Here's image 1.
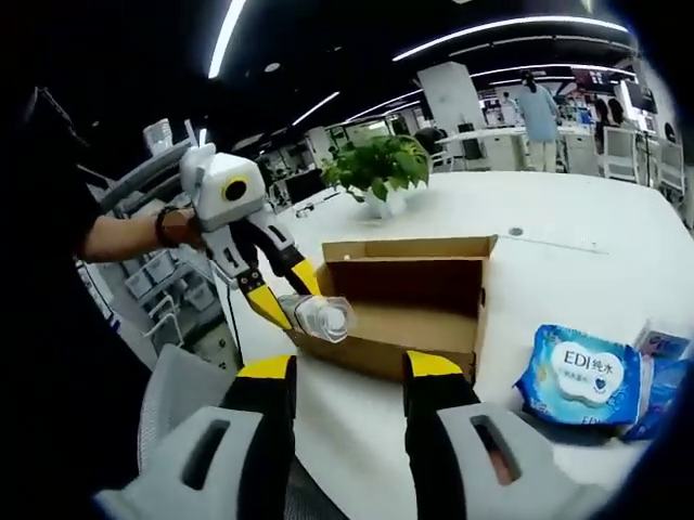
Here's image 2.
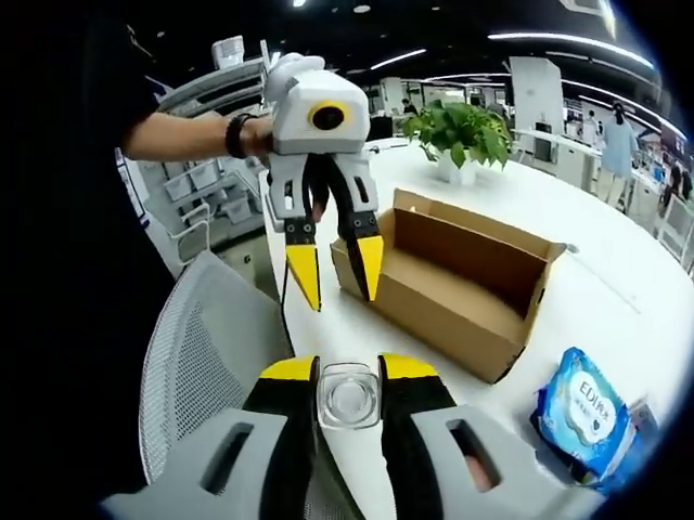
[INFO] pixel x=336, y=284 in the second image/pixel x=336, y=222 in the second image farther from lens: Pixel x=336, y=222 in the second image.
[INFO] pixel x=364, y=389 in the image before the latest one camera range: 26.9 cm.
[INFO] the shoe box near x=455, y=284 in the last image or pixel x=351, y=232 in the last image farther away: The shoe box near x=455, y=284 in the last image.
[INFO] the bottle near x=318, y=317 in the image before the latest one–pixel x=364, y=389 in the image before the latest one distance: 17.9 cm.
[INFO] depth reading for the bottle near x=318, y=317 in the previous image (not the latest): 16.0 cm.
